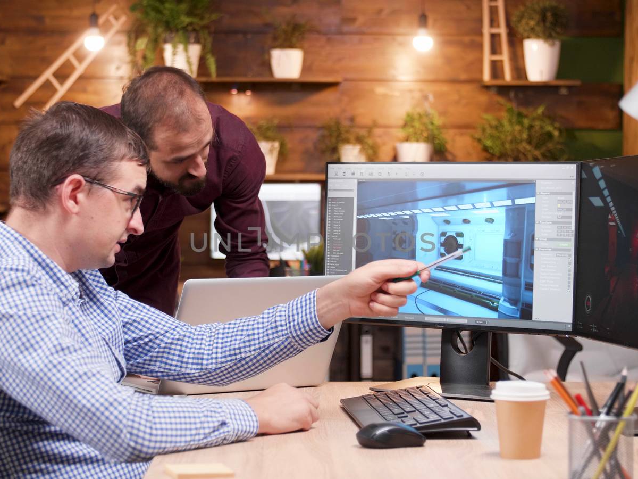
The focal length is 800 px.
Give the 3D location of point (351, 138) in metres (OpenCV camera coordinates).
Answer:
(0.18, -0.56, 4.39)

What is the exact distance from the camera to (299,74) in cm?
435

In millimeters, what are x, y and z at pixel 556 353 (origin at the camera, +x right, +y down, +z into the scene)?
(1000, 477, 3368)

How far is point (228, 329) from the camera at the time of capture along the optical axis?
1.48 m

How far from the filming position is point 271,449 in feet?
3.86

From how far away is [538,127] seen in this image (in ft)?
14.4

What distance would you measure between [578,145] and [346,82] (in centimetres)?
137

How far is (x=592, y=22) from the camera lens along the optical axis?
4508 mm

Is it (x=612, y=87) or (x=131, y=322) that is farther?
(x=612, y=87)

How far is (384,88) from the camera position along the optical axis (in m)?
4.48

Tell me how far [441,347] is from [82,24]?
3471mm

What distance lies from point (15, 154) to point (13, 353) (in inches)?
14.7

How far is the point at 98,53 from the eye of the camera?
174 inches

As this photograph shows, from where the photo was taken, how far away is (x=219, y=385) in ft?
4.93

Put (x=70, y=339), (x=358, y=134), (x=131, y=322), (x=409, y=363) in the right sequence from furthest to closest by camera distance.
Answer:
1. (x=358, y=134)
2. (x=409, y=363)
3. (x=131, y=322)
4. (x=70, y=339)

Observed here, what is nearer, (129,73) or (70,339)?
(70,339)

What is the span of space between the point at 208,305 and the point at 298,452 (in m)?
0.51

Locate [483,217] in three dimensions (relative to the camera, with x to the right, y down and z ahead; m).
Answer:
(0.34, -0.04, 1.63)

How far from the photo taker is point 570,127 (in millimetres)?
4538

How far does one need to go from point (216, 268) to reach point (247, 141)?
207 centimetres

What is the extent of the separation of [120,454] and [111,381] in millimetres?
99

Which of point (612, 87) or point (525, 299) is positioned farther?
point (612, 87)

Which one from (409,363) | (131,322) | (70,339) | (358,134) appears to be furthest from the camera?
(358,134)
